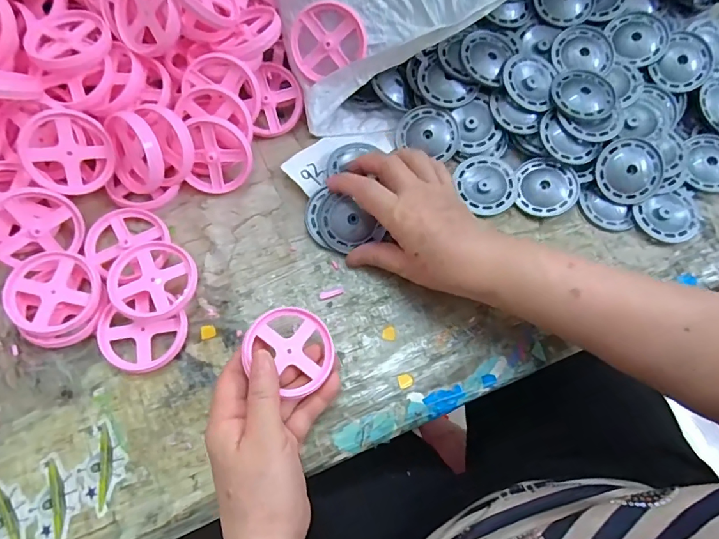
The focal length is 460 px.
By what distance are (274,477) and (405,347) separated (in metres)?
0.142

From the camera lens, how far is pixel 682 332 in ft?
0.897

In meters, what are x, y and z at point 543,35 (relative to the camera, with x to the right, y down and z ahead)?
(0.176, -0.225, 0.439)

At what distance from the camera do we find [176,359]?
1.174 ft

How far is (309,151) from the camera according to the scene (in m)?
0.417

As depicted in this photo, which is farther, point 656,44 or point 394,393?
point 656,44

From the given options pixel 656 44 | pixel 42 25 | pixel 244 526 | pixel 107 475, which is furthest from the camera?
pixel 656 44

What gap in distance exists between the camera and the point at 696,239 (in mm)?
403

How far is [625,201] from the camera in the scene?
0.407 metres

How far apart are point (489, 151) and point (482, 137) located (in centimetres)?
1.4

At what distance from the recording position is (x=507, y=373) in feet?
1.189

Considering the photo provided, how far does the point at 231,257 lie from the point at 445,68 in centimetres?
25.9

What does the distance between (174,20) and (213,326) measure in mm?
247

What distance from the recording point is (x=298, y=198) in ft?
1.342

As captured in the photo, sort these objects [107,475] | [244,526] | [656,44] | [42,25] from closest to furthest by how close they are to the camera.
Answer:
1. [244,526]
2. [107,475]
3. [42,25]
4. [656,44]

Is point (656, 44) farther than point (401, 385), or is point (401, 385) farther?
point (656, 44)

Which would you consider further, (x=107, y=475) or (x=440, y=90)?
(x=440, y=90)

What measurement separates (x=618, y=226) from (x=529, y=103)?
0.445 feet

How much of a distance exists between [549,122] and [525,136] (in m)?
0.023

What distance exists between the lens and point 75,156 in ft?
1.206

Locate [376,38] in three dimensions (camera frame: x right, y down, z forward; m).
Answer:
(0.015, -0.203, 0.402)

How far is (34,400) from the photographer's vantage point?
342 millimetres

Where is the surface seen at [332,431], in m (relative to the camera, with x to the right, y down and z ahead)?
(-0.020, 0.121, 0.341)
